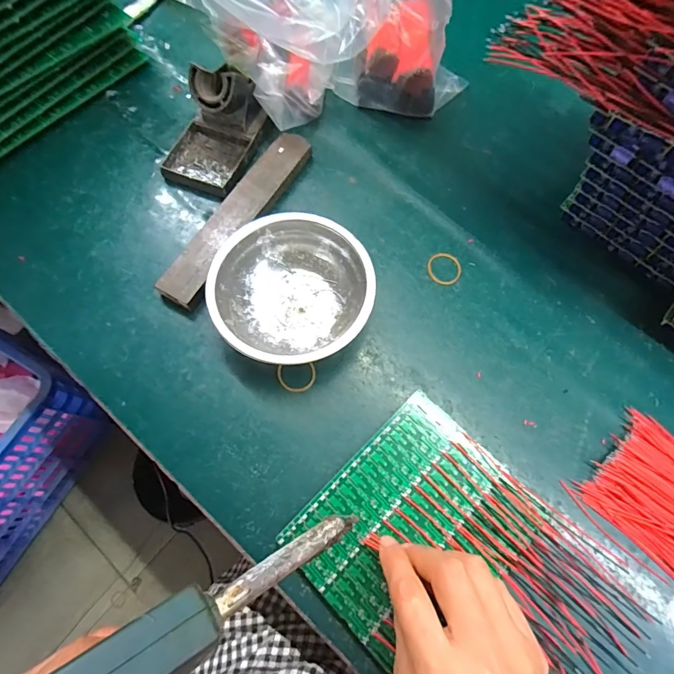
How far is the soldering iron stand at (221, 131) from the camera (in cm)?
38.5
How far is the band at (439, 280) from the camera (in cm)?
36.7
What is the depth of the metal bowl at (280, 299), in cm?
33.5
